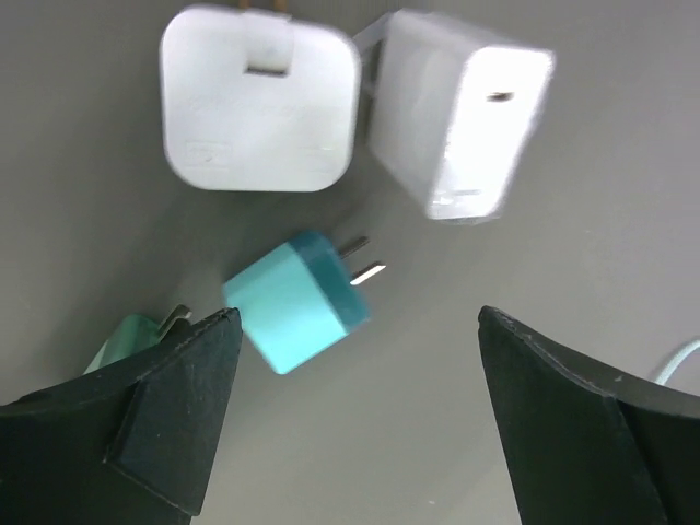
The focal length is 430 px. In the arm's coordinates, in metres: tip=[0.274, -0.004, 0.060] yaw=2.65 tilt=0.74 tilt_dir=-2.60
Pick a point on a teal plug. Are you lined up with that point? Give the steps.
Teal plug: pixel (296, 301)
Going straight down, the gripper lands at: (334, 298)
Offset right in the image: about -0.016 m
Offset up in the image: about 0.002 m
Image right, in the arm's axes = (cos(yaw), sin(yaw)) = (cos(2.65), sin(2.65)) = (-0.882, 0.472)
Image up, in the arm's axes = (-sin(yaw), cos(yaw)) = (-0.472, -0.882)
Move = offset right * image right + offset up * image up = -0.016 * (-0.882, 0.472) + 0.002 * (-0.472, -0.882) = (0.013, -0.009) m
Goal = tip + move = (0.274, -0.004) + (0.013, -0.009) = (0.287, -0.013) m
Length of the move = sqrt(0.013^2 + (-0.009)^2) = 0.016 m
Lined up (within 0.02 m)? 0.016 < 0.02, so yes
